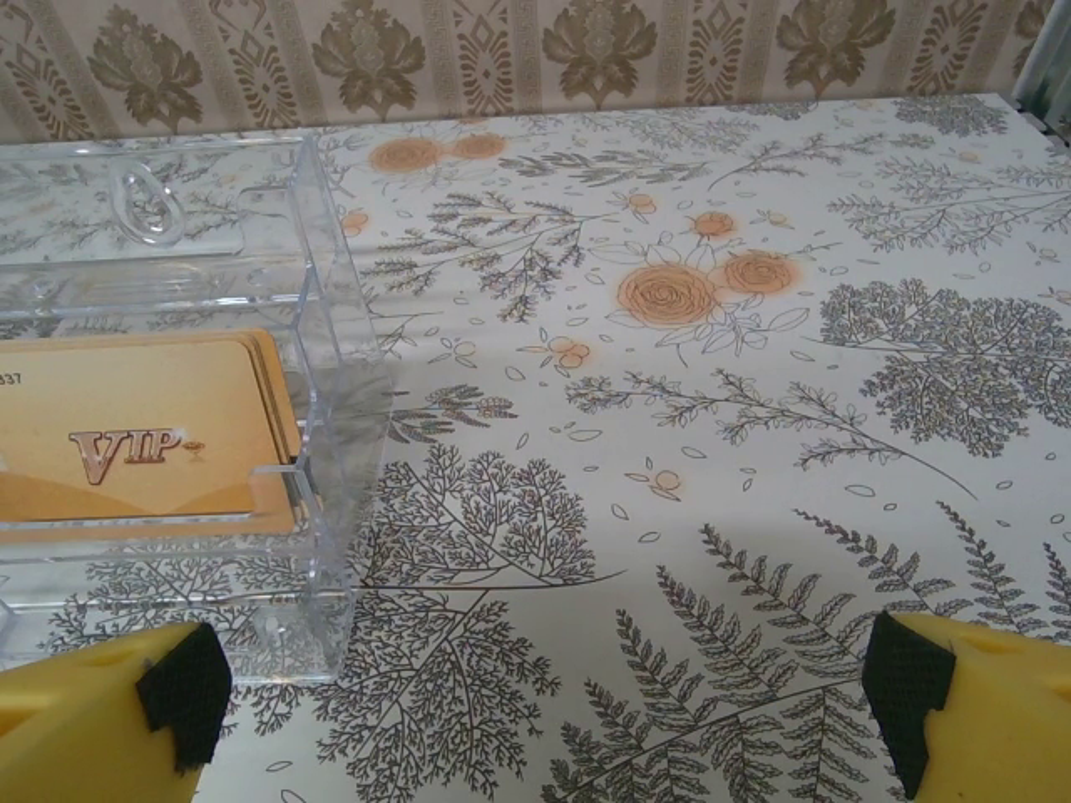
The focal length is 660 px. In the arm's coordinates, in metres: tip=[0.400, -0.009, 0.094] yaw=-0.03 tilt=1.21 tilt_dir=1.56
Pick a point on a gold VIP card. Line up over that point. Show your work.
Gold VIP card: at (151, 444)
Spot straight below the gripper: (566, 793)
Error right in the image ≈ -0.098 m
Error up in the image ≈ 0.066 m
Image right, in the arm's axes = (cos(yaw), sin(yaw)) = (cos(-0.03), sin(-0.03)) = (1.000, -0.030)
Image up, in the arm's axes = (-sin(yaw), cos(yaw)) = (0.030, 1.000)
Move = error right × image right + error up × image up = -0.098 × (1.000, -0.030) + 0.066 × (0.030, 1.000) = (-0.096, 0.069) m
Goal = tip + move = (0.400, -0.009) + (-0.096, 0.069) = (0.304, 0.060) m
Length of the move = √((-0.096)² + 0.069²) = 0.118 m
Already lined up (within 0.02 m)? 0.118 ≥ 0.02, so no
